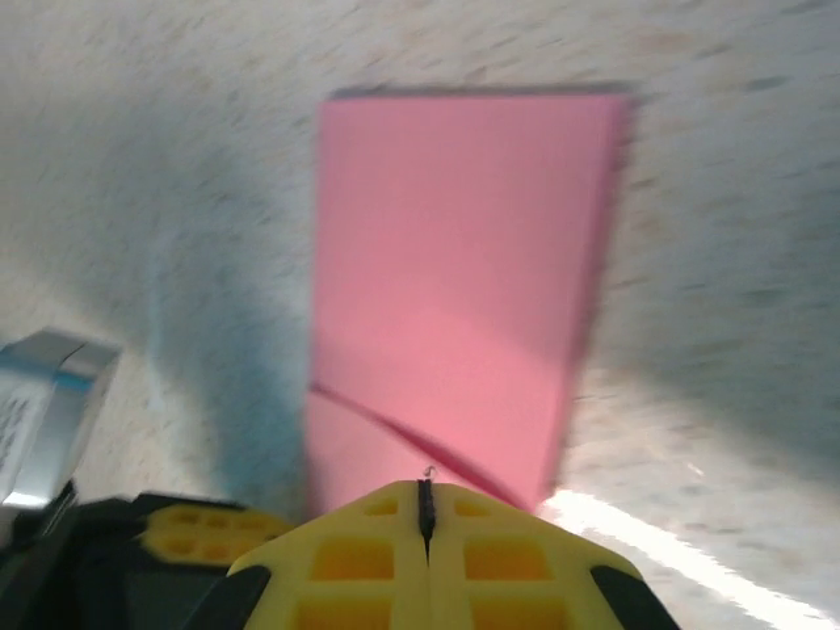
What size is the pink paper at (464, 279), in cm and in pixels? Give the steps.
Actual size: about 10.4 cm
Opposite edges: (455, 474), (473, 98)
Apparent size = sqrt((473 - 455)^2 + (474 - 98)^2) = 376 px
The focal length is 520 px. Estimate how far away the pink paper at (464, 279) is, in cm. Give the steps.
Depth = focal length * actual size / apparent size = 520 * 10.4 / 376 = 14.4 cm
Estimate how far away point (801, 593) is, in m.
0.100
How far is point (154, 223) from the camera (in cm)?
25.3
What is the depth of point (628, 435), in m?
0.117
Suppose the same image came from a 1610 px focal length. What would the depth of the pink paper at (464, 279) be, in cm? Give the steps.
Depth = focal length * actual size / apparent size = 1610 * 10.4 / 376 = 44.5 cm
